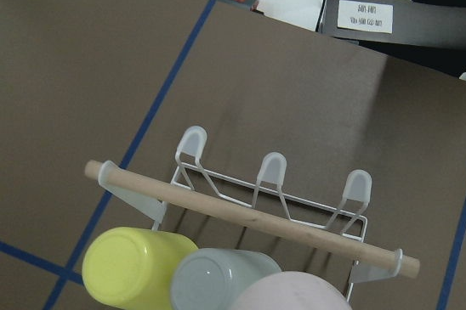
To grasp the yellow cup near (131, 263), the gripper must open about 7 cm.
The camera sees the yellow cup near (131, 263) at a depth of 28 cm.
